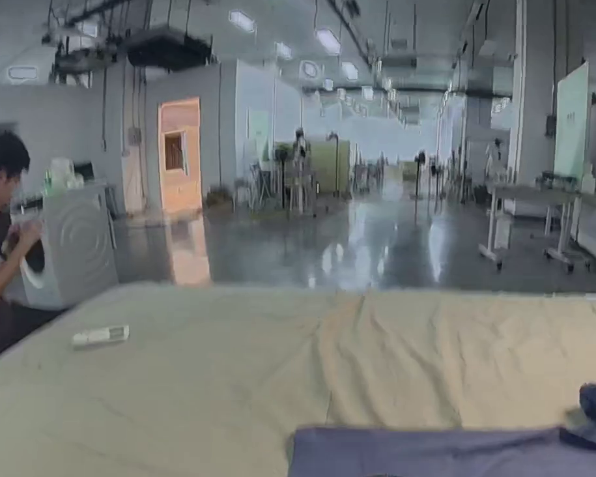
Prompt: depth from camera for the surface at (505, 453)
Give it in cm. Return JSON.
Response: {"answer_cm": 37.0}

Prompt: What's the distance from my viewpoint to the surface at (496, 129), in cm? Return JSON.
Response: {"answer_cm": 628.3}

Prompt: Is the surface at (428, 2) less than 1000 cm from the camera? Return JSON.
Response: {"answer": true}

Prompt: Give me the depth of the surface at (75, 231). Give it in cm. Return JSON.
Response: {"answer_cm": 239.6}

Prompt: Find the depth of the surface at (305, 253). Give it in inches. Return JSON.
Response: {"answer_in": 148.2}

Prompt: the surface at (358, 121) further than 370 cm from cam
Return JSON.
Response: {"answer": true}

